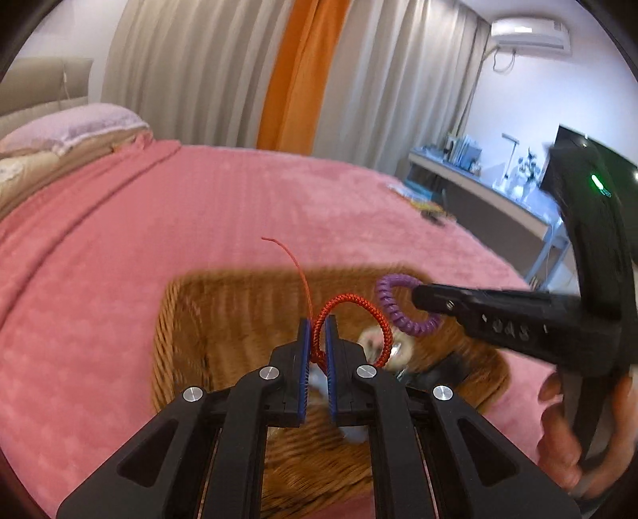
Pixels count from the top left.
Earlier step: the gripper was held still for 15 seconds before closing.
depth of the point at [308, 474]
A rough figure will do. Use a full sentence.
The camera depth at the point at [308, 474] is 12 cm.

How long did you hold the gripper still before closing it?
I held it still for 15 seconds.

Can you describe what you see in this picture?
Gripper jaws hold a red cord above a woven basket on a pink-covered bed, with a hand holding a black device on the right and curtains, a desk and an air conditioner in the background.

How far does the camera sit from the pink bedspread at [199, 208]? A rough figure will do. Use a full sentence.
The estimated depth of the pink bedspread at [199, 208] from the camera is 43 cm.

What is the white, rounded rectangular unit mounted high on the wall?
It is an air conditioner.

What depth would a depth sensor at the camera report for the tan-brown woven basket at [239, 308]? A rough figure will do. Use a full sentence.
Relative to the camera, the tan-brown woven basket at [239, 308] sits at a depth of 21 cm.

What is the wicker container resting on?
The bed.

